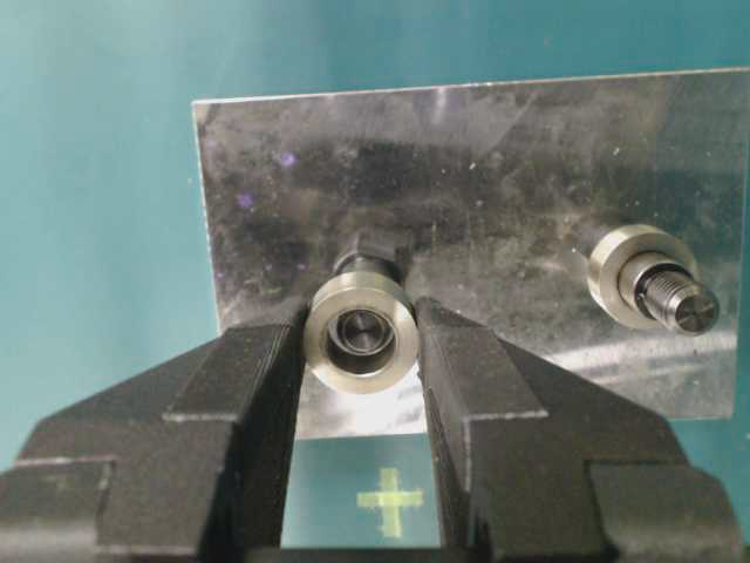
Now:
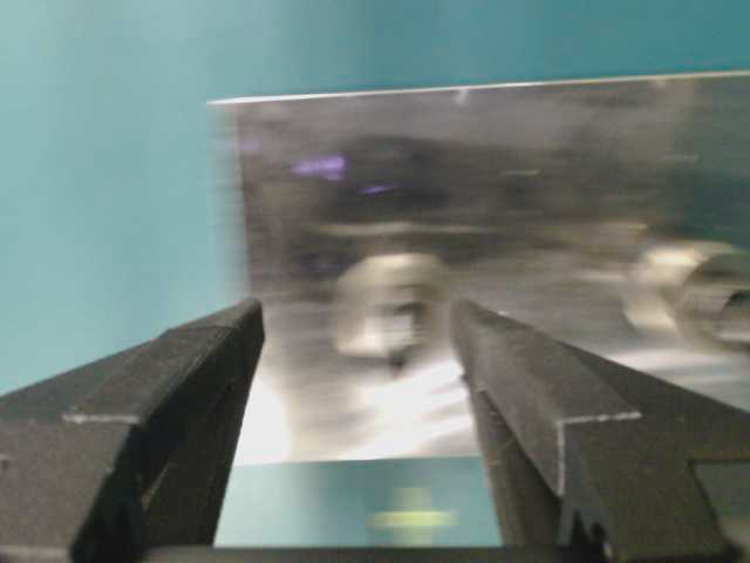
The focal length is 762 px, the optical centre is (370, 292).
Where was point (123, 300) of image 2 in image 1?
[116, 291]
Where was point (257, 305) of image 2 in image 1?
on the gripper
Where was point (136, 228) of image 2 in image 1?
[129, 221]
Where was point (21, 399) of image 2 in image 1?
on the gripper
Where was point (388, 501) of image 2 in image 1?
[368, 481]
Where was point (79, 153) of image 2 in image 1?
[75, 150]
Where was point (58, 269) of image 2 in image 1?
[53, 261]
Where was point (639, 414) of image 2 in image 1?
on the gripper
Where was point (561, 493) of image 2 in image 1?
on the gripper
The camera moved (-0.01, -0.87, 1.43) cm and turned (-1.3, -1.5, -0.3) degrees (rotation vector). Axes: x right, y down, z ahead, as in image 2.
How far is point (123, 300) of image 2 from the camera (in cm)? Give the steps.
Same point in image 1: (116, 291)
Lens distortion: small
With the camera's turn undone = (116, 291) rotated by (1.3, 1.5, 0.3) degrees = (138, 273)
Parallax in y = 273 − 300 = -27 px
Pixels from centre = 273 − 292 = -19 px
Depth = (focal length × move down − pixels from centre × move ahead) ÷ parallax = (762 × (-0.87) − (-19) × 1.43) ÷ (-27) = (-662.94 − (-27.17)) ÷ (-27) = -635.77 ÷ (-27) = 23.5 cm
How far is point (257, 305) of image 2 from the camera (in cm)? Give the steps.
Same point in image 1: it moves with the camera, so can't triangulate
Depth ≈ 14.4 cm
